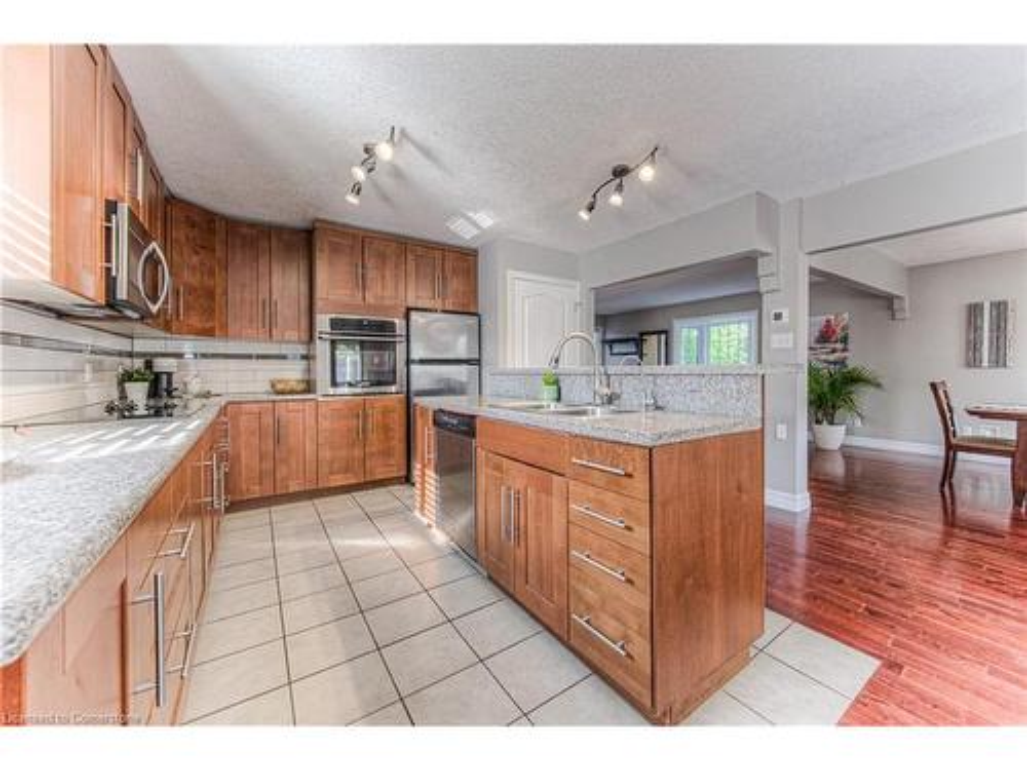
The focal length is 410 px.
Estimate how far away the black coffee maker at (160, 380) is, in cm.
269.1
